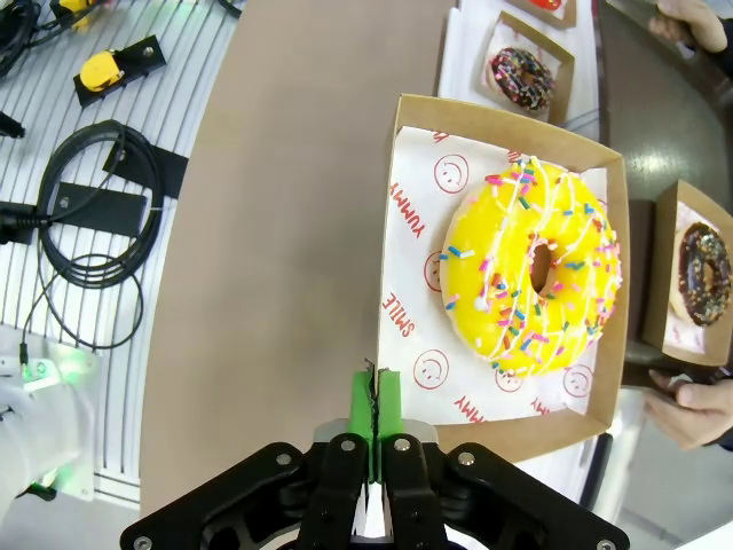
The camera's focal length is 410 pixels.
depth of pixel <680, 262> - 28 cm.
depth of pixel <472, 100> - 46 cm.
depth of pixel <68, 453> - 43 cm.
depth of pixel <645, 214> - 29 cm.
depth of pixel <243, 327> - 41 cm.
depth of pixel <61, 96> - 48 cm.
